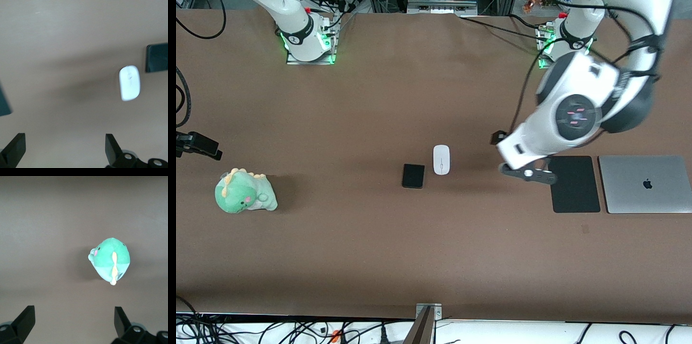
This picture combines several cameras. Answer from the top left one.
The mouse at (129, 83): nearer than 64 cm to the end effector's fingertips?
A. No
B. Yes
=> B
